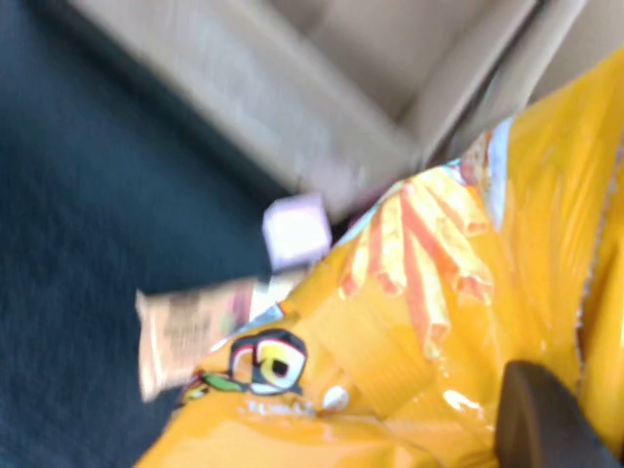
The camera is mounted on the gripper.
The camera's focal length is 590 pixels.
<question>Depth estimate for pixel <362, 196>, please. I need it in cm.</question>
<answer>39.0cm.</answer>
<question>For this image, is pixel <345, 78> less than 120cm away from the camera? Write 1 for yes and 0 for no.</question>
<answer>1</answer>
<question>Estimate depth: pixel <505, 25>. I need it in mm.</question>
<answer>382mm.</answer>
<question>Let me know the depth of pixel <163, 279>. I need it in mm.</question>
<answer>423mm.</answer>
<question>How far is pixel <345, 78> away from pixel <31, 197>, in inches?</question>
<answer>10.1in.</answer>
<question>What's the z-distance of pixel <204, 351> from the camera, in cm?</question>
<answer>41.2cm.</answer>
